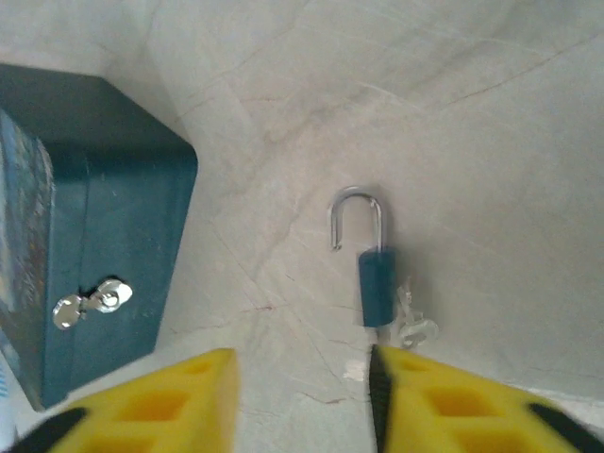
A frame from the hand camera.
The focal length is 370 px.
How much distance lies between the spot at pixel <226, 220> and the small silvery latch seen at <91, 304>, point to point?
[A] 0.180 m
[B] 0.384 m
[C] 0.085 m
C

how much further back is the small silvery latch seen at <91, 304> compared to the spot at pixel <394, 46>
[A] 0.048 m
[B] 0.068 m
B

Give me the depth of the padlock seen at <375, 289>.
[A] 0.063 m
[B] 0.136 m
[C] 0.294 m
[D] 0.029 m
B

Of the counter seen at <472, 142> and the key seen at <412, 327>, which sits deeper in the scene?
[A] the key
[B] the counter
A

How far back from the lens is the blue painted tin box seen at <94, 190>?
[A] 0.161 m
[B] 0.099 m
A

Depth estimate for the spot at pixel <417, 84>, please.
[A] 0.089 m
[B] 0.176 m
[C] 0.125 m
C

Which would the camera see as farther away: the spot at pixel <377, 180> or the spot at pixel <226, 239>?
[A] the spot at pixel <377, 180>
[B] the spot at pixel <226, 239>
B

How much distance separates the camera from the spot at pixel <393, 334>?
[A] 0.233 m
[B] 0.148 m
B

